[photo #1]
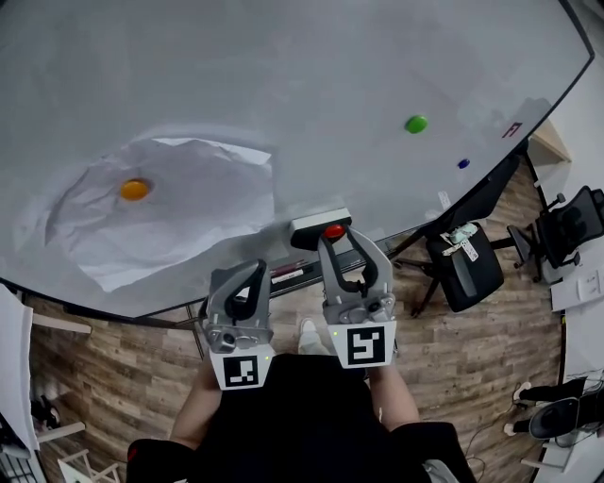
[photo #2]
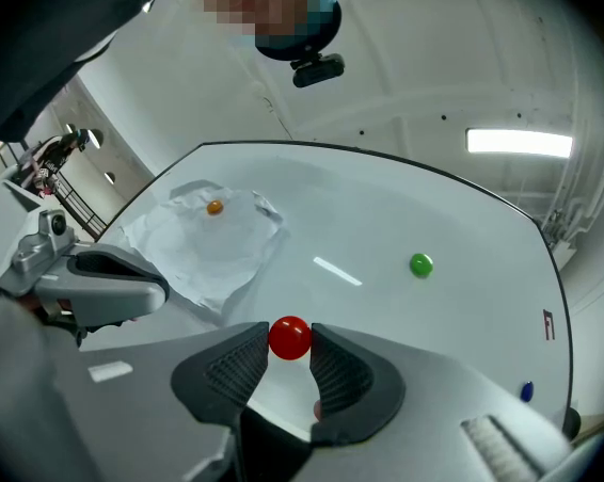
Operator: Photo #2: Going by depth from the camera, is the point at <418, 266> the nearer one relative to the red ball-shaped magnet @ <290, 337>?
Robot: no
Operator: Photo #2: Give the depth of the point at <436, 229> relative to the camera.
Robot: roughly 21.8 centimeters
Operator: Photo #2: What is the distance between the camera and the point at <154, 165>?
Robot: roughly 175.3 centimeters
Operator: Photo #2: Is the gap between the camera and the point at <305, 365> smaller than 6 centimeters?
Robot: no
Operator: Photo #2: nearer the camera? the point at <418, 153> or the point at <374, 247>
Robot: the point at <374, 247>
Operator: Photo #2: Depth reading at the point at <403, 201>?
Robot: roughly 25.6 centimeters
